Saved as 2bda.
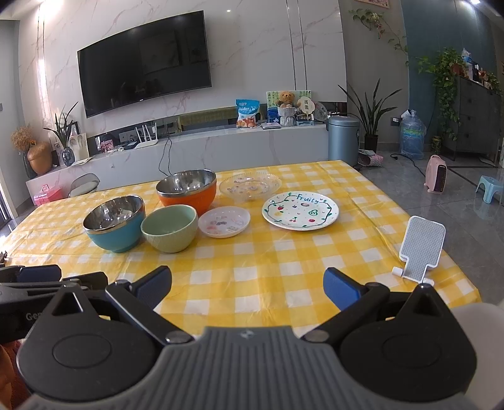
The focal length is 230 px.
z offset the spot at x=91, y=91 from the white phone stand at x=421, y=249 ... 129.1 centimetres
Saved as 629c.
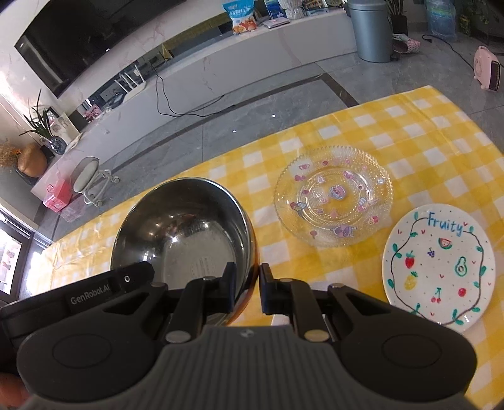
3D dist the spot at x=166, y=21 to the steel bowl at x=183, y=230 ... 161.3 centimetres
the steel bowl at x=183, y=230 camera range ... 18.5 centimetres
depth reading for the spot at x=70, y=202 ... 161.1 centimetres
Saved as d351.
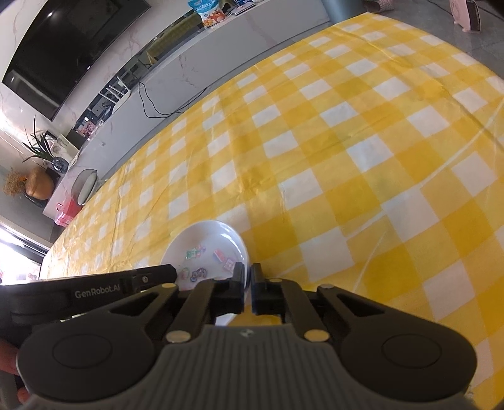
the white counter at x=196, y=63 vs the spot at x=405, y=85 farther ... the white counter at x=196, y=63
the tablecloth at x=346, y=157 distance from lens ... 16.9 centimetres
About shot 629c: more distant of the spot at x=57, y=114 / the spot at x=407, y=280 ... the spot at x=57, y=114
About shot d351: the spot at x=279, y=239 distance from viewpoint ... 17.1 centimetres
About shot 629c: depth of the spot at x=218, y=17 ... 114.5 centimetres
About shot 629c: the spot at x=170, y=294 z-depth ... 8.6 centimetres
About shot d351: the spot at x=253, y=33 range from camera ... 111.7 centimetres
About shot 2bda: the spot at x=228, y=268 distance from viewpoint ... 33.3 centimetres
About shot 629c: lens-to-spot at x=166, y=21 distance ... 108.9 centimetres
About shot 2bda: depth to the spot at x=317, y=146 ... 178.0 centimetres
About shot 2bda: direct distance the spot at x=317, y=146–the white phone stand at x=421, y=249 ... 165.3 centimetres
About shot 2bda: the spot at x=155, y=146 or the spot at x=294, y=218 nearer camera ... the spot at x=294, y=218
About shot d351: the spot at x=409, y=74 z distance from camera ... 16.5 centimetres
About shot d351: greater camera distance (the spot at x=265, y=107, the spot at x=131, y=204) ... the spot at x=131, y=204
